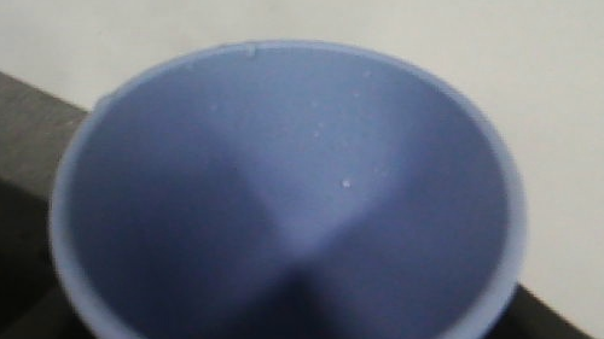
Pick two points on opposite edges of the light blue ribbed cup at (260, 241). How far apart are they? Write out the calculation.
Physical size ≈ 7.8 cm
Endpoints: (50, 241), (523, 241)
Size in pixels = 523 - 50 = 473 px
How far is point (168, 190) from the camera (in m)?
0.137
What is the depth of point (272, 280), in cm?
15.8
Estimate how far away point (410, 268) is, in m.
0.136
